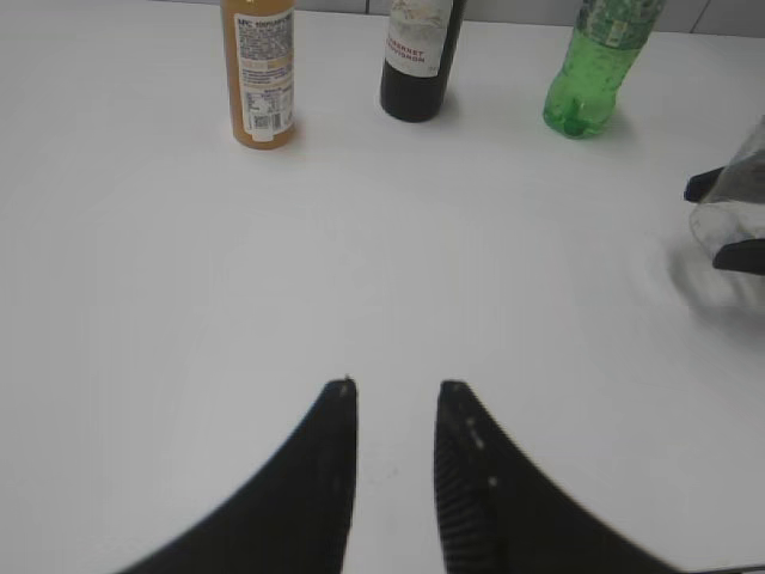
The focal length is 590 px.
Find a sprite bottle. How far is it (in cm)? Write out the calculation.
Position in the image: (592, 66)
Opposite edges: (570, 46), (627, 73)
Apparent size = √((627 − 570)² + (73 − 46)²) = 63 px
Actual size ≈ 5.3 cm
Depth = focal length × actual size ÷ apparent size = 590 × 5.3 ÷ 63 = 49.6 cm
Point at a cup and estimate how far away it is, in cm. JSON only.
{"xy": [732, 203], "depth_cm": 35.9}
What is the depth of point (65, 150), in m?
0.450
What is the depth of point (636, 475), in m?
0.339
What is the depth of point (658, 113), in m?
0.586
